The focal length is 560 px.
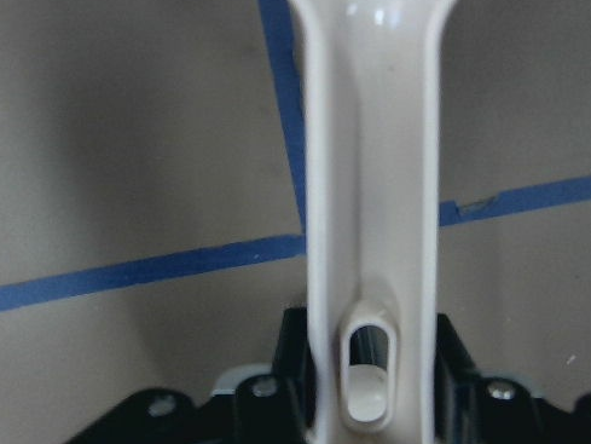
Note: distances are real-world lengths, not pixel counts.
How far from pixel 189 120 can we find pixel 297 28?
1.96 inches

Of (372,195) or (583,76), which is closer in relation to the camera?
(372,195)

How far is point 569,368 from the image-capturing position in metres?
0.228

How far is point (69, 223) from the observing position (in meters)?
0.208

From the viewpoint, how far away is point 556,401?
233 millimetres

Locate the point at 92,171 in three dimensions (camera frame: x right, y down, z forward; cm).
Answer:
(-7.2, -1.8, 20.3)

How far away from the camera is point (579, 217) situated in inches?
8.30

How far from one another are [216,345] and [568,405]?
0.149 metres

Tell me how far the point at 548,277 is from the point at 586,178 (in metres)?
0.041

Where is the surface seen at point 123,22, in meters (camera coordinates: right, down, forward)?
(-0.058, -0.067, 0.189)

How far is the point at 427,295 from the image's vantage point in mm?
139

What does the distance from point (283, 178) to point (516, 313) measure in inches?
4.26

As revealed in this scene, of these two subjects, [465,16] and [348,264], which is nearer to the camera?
[348,264]

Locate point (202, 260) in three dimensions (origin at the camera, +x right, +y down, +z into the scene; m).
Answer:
(-0.035, 0.014, 0.213)

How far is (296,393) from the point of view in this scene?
10.9 cm

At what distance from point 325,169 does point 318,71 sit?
24mm

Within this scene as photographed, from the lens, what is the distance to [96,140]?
20.0 centimetres

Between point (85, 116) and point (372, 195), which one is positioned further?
point (85, 116)

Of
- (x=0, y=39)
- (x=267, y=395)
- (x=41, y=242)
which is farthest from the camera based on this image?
(x=41, y=242)

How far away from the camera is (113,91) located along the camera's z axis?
0.195 m

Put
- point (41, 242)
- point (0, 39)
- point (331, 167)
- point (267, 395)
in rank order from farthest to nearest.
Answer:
point (41, 242), point (0, 39), point (331, 167), point (267, 395)

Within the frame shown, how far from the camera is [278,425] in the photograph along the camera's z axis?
0.314 ft

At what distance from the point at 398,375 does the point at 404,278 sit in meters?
0.026
